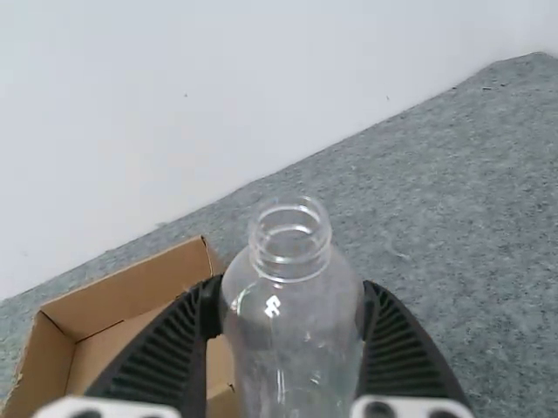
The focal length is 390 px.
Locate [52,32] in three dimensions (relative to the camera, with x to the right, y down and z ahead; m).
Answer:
(-0.216, -0.163, 0.362)

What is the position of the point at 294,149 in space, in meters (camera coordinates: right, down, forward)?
(0.009, -0.079, 0.512)

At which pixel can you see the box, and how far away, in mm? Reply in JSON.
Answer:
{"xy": [105, 322], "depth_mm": 363}

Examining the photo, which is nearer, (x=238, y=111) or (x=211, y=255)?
(x=211, y=255)

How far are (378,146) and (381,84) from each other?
0.086 metres

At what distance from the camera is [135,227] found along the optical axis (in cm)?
48.3

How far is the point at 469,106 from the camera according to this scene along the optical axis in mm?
503

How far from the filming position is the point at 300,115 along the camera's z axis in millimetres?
491

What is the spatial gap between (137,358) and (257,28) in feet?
1.334

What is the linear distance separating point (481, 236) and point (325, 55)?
0.891 feet

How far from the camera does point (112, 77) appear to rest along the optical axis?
39.7cm

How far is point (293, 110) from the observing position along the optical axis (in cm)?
48.5

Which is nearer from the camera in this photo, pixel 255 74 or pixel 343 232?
pixel 343 232

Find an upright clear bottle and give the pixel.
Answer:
(289, 260)

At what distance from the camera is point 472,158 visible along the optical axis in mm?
421

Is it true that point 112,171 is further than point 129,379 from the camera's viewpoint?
Yes

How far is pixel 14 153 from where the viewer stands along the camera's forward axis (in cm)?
39.8

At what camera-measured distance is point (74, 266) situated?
0.478 metres

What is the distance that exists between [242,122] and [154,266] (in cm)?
20.7
